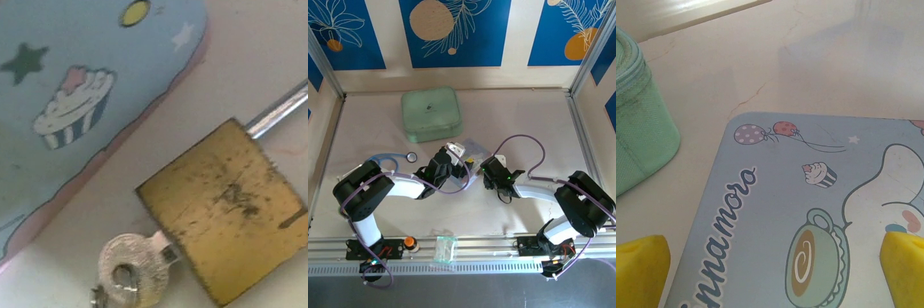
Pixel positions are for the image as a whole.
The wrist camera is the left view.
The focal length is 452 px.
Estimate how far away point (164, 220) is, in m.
0.088
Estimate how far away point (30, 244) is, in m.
0.105
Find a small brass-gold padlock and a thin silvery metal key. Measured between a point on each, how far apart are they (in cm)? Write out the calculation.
Small brass-gold padlock: at (231, 211), depth ≈ 8.7 cm
Thin silvery metal key: at (135, 268), depth ≈ 9.4 cm
Offset across the image ≈ 2.3 cm
Depth offset = 9.4 - 8.7 = 0.7 cm
Distance = √(offset across the image² + depth offset²) = √(2.3² + 0.7²) = 2.4 cm
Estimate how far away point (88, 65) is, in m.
0.070
